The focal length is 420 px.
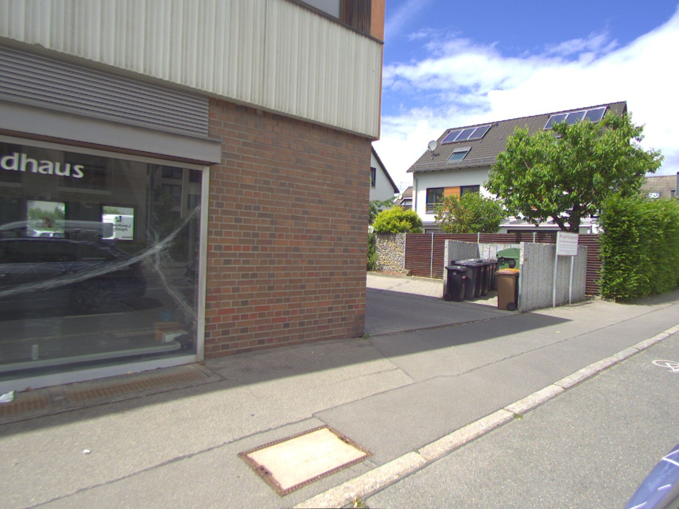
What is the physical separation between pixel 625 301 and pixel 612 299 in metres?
0.34

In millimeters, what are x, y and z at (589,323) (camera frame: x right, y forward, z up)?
(5205, 8530, -1350)

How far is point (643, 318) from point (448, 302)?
4241 millimetres

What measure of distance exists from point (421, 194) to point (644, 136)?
57.1 ft

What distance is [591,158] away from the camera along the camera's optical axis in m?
12.7

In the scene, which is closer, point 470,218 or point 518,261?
point 518,261

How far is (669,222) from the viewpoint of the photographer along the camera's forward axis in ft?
44.9

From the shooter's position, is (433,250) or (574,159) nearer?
(574,159)

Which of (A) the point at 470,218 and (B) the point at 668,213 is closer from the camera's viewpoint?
(B) the point at 668,213

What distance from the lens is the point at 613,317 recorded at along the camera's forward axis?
9.30m

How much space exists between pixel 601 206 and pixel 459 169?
16044 mm

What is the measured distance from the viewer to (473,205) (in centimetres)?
1798

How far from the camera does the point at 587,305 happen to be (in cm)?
1097

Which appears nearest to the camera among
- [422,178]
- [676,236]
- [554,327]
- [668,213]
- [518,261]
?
[554,327]

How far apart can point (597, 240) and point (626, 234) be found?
102 centimetres

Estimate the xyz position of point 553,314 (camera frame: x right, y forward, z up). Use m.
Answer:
(4.93, 9.43, -1.29)

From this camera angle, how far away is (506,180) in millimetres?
15028

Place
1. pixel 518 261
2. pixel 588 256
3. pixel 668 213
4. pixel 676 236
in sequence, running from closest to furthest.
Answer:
pixel 518 261, pixel 588 256, pixel 668 213, pixel 676 236

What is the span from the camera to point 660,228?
41.3 ft

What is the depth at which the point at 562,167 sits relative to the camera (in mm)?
13551

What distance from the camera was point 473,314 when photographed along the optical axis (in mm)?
9050

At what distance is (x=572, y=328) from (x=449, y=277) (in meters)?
3.92

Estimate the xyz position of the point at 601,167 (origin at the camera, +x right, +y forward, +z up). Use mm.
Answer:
(8358, 13011, 2598)
